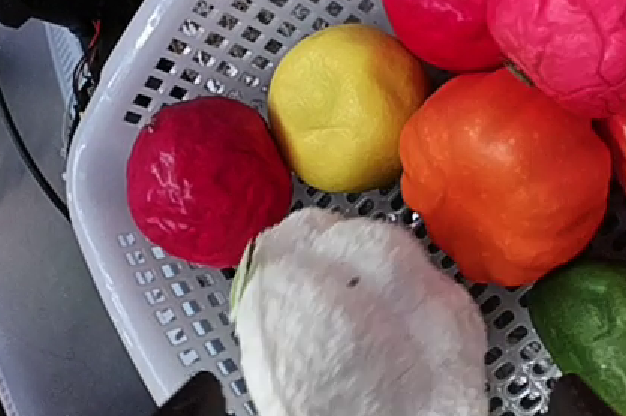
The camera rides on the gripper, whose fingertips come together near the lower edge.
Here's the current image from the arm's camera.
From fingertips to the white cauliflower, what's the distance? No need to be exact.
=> ~4 cm.
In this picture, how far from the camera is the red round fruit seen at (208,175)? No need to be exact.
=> ~18 cm.
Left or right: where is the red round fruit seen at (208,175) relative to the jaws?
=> Left.
